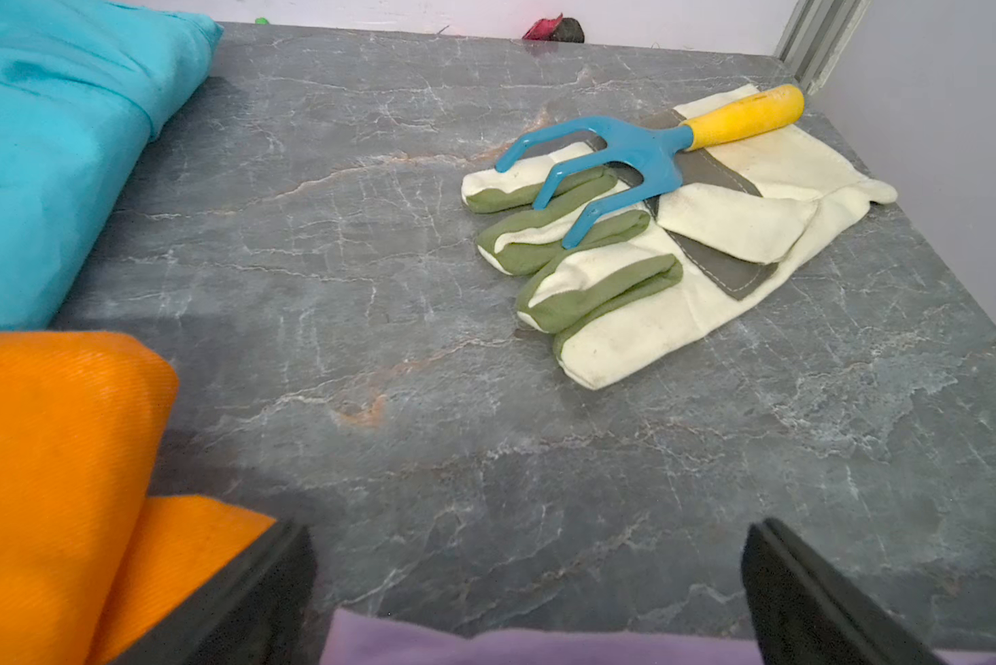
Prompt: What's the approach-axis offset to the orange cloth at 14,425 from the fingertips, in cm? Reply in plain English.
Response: The forward offset of the orange cloth at 14,425 from the gripper's fingertips along the tool axis is 2.8 cm.

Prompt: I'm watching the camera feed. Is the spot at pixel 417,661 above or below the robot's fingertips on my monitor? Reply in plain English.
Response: The spot at pixel 417,661 appears below the robot's fingertips in the photo.

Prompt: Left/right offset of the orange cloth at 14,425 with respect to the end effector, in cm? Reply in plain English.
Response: The left-right offset of the orange cloth at 14,425 with respect to the end effector is 13.2 cm left.

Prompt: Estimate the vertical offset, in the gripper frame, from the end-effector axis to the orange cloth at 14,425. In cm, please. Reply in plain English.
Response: To line the gripper up with the orange cloth at 14,425 in its own frame, it must move 0.6 cm up.

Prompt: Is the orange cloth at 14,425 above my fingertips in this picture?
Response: Yes.

